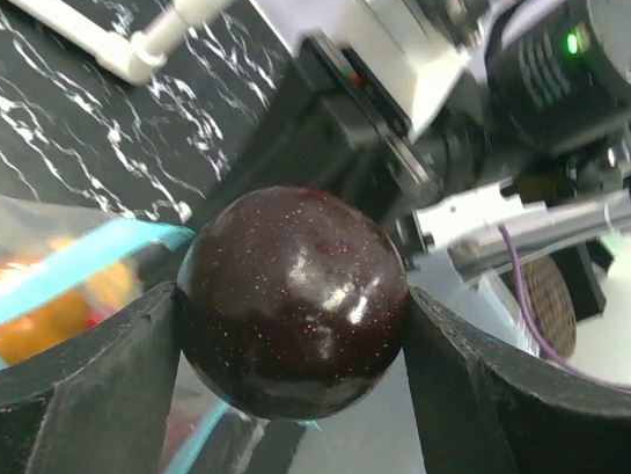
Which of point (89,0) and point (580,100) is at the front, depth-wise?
point (580,100)
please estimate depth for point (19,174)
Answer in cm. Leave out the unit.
39.6
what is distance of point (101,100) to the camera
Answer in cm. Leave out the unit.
47.3
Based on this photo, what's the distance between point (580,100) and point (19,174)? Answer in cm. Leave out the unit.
39.8
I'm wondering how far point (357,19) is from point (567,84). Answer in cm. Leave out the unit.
8.5
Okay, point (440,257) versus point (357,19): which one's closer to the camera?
point (357,19)
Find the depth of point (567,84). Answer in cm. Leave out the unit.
19.3
